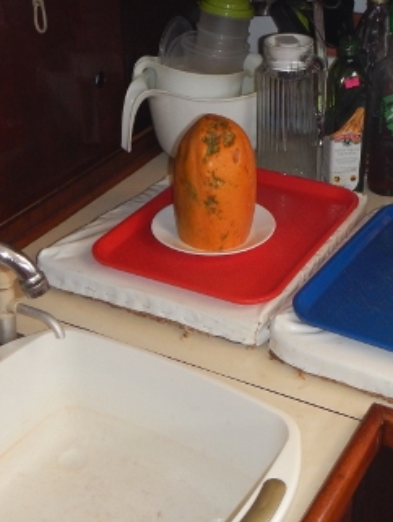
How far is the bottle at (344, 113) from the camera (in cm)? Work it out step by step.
Endpoints: (348, 35), (342, 187)
Real size ≈ 24.1 cm
Apparent size = √((348 - 342)² + (187 - 35)²) = 152 px
Focal length ≈ 920 px
Depth = focal length · real size / apparent size = 920 · 24.1 / 152 = 145.9 cm
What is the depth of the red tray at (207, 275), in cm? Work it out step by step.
Endpoints: (93, 253), (359, 202)
Real size ≈ 37.5 cm
Apparent size = √((359 - 93)² + (253 - 202)²) = 271 px
Depth = focal length · real size / apparent size = 920 · 37.5 / 271 = 127.3 cm
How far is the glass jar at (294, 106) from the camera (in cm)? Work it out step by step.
Endpoints: (293, 33), (285, 173)
Real size ≈ 23.0 cm
Apparent size = √((293 - 285)² + (173 - 33)²) = 140 px
Depth = focal length · real size / apparent size = 920 · 23.0 / 140 = 151.1 cm
